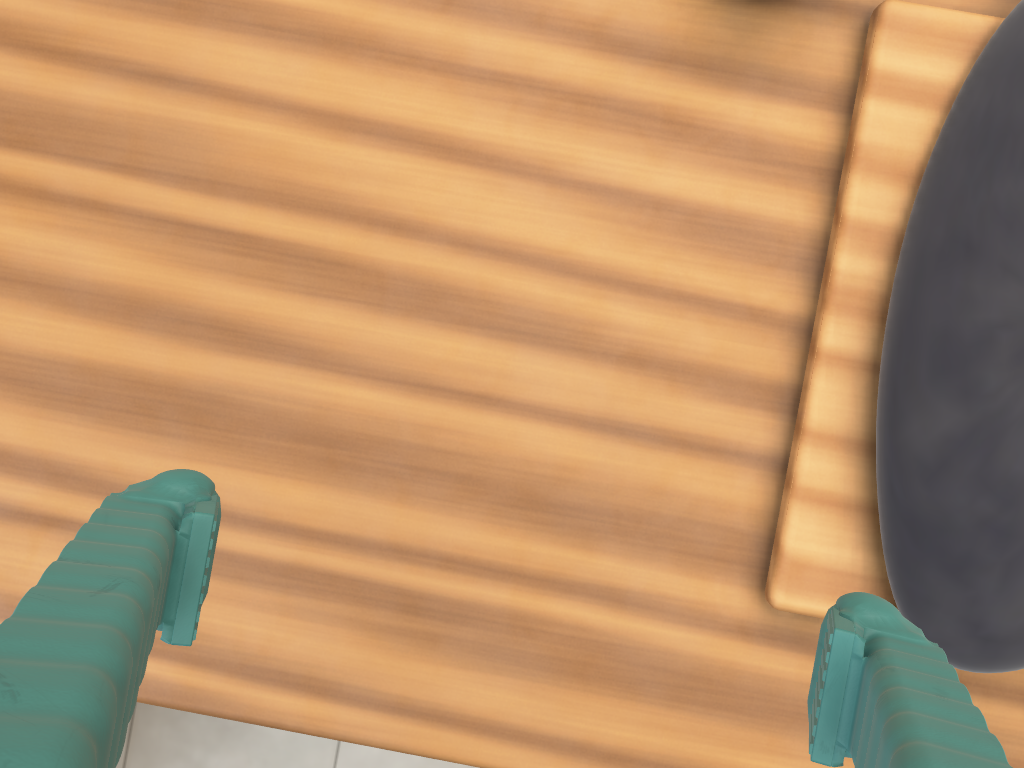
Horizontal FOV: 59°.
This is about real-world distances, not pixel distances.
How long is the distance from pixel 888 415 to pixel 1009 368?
2.62 inches

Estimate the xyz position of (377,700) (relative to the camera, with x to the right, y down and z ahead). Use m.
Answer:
(-0.086, 0.203, 0.585)

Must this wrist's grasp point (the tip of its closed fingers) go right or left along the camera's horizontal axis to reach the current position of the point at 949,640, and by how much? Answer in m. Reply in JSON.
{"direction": "right", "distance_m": 0.247}

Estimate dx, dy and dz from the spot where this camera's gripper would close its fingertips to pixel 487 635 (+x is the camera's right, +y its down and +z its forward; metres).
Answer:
(-0.016, 0.090, 0.288)

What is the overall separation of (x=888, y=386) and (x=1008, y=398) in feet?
0.202

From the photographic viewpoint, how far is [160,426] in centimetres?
58.8

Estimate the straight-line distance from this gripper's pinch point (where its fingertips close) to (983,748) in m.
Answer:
0.149

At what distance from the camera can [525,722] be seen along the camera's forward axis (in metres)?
0.583

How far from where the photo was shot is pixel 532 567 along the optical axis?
582 millimetres

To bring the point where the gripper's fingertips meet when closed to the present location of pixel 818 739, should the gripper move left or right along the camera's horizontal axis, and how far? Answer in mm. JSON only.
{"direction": "right", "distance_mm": 84}

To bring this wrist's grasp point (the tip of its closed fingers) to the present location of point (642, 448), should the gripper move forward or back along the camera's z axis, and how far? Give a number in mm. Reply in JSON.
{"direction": "forward", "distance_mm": 285}

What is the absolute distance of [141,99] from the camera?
0.587 m

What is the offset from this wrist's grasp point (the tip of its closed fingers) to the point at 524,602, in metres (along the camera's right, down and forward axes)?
(0.008, 0.069, 0.288)

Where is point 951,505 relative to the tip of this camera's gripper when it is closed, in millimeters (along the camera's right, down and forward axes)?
(242, -3, 209)

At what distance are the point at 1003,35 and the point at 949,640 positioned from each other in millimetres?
350

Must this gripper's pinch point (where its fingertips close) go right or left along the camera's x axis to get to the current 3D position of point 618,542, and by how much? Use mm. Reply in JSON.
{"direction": "right", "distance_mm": 67}

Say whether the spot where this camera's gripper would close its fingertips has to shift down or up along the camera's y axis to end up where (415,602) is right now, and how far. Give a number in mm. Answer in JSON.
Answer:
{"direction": "down", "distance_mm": 69}

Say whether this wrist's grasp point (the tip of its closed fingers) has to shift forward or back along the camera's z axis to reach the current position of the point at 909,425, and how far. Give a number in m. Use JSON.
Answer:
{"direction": "forward", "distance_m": 0.219}

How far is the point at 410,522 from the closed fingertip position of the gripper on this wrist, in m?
0.297

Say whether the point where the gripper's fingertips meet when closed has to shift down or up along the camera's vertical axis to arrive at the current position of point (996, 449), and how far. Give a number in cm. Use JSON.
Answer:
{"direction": "up", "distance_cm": 3.5}
